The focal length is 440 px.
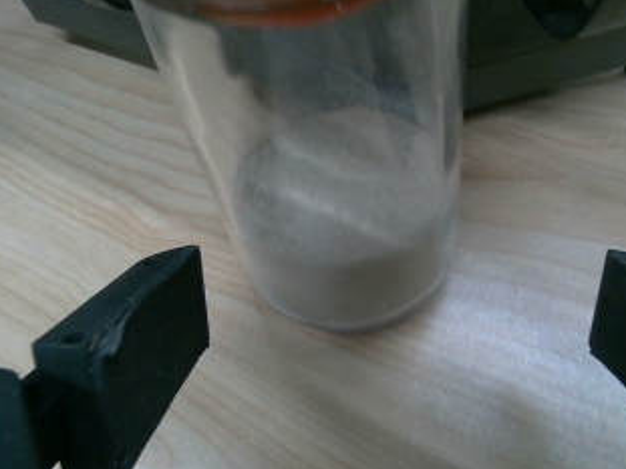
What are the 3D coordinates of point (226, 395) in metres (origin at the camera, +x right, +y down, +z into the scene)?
(-0.025, 0.048, 0.133)

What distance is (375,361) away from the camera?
0.428 feet

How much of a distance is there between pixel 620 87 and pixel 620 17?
0.159ft

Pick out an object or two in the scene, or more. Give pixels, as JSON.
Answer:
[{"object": "jar", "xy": [335, 196]}]

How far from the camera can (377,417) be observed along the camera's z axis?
0.12 meters

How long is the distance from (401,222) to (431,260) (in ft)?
0.07

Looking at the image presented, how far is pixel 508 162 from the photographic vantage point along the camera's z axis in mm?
164

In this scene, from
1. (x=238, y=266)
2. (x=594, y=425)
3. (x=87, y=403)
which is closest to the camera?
(x=87, y=403)

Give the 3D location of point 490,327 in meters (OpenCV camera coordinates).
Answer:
(0.055, 0.029, 0.130)

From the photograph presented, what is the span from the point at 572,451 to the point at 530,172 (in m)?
0.10

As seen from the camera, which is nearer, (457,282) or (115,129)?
(457,282)

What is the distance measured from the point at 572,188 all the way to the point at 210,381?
14.2 centimetres

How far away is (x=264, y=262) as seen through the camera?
0.13m

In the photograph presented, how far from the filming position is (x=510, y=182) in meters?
0.16

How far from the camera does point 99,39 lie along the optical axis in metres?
0.25

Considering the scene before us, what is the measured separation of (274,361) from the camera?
5.37 inches

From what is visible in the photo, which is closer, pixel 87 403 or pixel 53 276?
pixel 87 403

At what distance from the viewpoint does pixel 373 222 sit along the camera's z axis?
11.2cm
